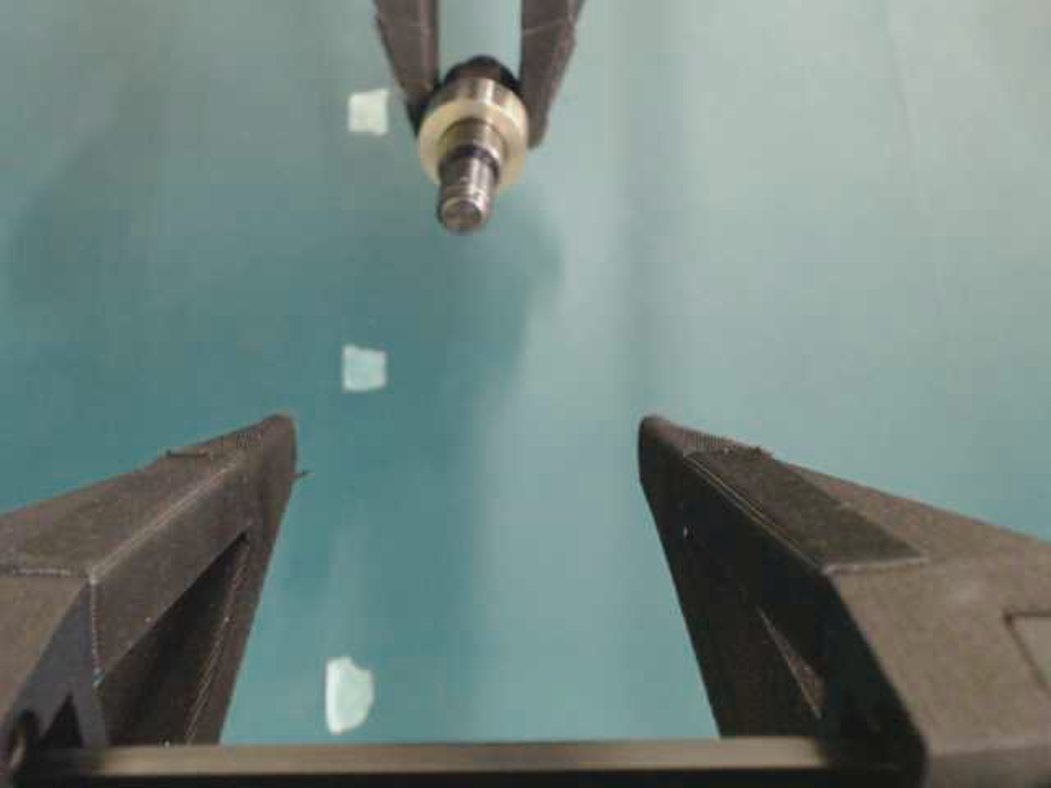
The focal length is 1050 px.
Q1. How wide does the small pale scrap seen at (348,682) measure? A rough figure will do.
A1. approximately 1 centimeter

Q2. camera to the small pale scrap seen at (348,682) distance pls
A rough figure will do.
A2. approximately 24 centimeters

